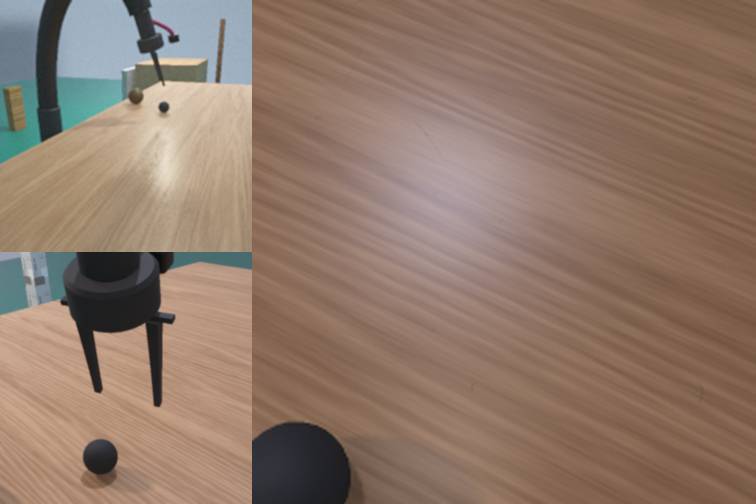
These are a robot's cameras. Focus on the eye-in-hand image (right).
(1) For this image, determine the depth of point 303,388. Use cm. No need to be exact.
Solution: About 24 centimetres
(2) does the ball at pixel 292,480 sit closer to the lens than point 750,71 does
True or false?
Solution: True
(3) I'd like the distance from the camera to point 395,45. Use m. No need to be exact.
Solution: About 0.29 metres
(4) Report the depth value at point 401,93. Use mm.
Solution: About 286 millimetres
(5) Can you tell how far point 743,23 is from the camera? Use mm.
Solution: About 297 millimetres
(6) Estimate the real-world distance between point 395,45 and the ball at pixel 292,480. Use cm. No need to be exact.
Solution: About 20 centimetres
